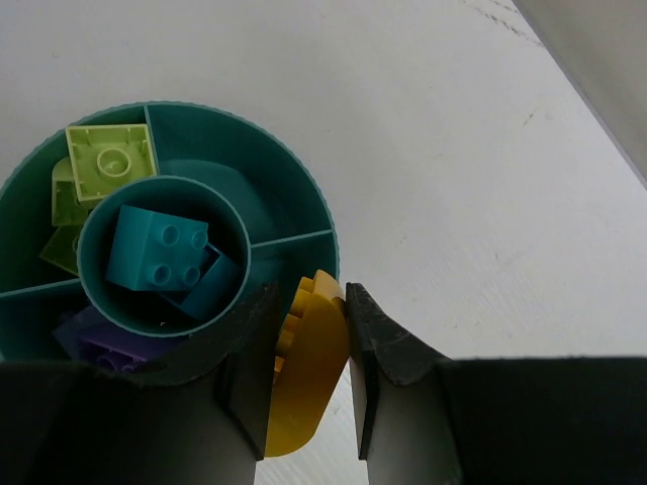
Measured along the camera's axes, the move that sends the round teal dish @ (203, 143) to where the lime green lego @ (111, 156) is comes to 2 cm to the left, 2 cm down and 5 cm back.
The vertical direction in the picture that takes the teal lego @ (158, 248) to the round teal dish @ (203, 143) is up.
